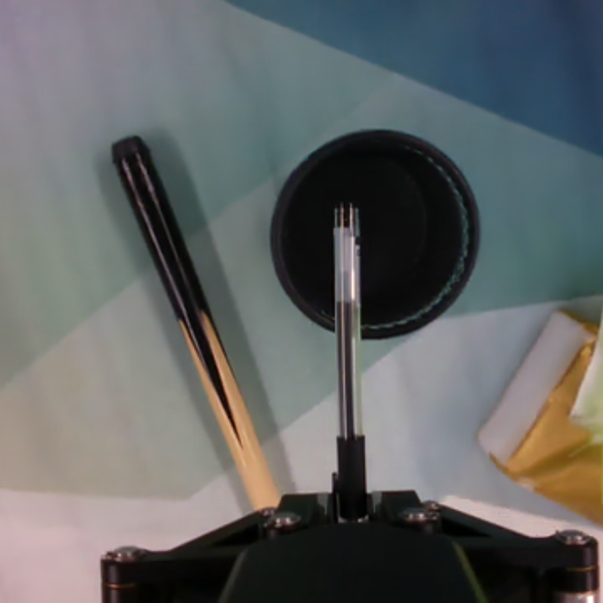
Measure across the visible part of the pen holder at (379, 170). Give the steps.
Physical span ~ 8.8 cm
Edge pixels: (375, 131), (375, 337)
Span in pixels = 337 - 131 = 206 px
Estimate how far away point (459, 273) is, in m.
0.331
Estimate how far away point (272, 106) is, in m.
0.400
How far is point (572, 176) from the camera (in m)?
0.423
